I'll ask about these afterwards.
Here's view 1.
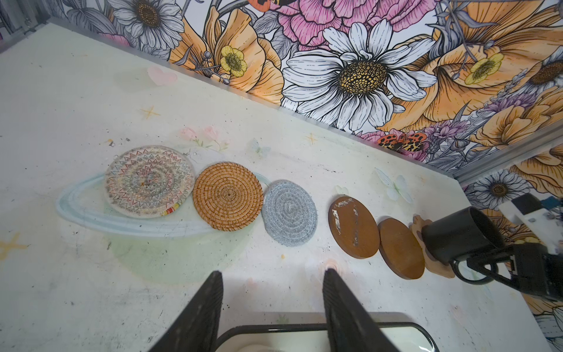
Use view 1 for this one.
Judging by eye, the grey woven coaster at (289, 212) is 33.4 cm from the camera.
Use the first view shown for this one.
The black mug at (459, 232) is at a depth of 37.6 cm.
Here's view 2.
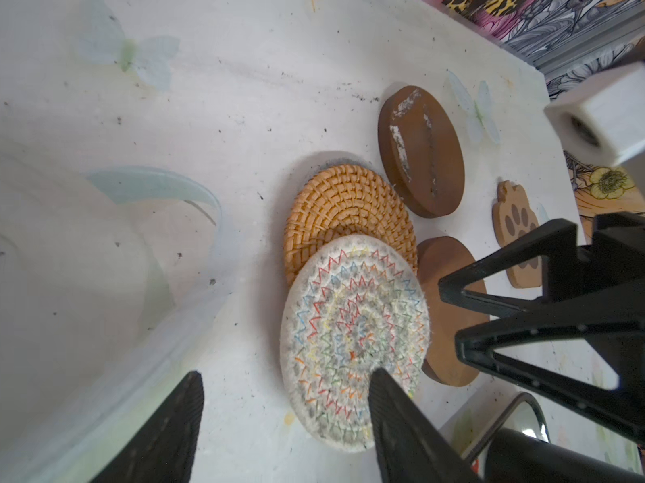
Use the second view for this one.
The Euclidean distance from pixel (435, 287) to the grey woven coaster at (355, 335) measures 9.7 cm.
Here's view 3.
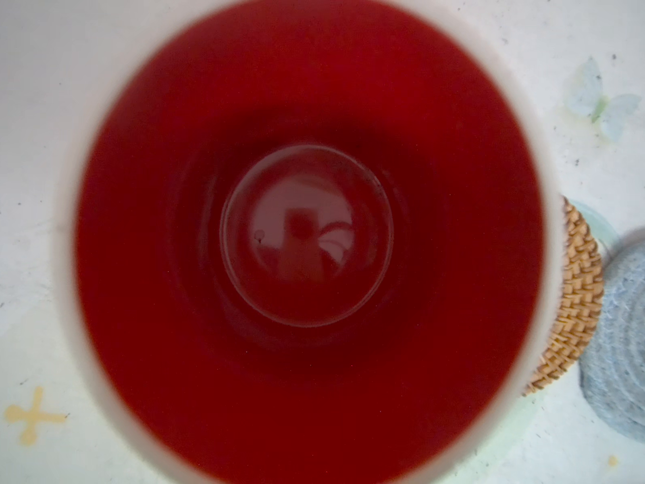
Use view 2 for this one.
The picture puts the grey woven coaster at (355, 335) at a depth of 15.5 cm.
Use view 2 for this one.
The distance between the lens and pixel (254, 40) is 16.0 cm.
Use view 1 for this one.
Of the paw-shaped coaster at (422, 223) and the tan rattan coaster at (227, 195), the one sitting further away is the paw-shaped coaster.
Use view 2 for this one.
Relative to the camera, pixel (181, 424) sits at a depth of 7.3 cm.
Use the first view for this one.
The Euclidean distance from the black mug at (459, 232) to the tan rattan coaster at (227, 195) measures 43.8 cm.
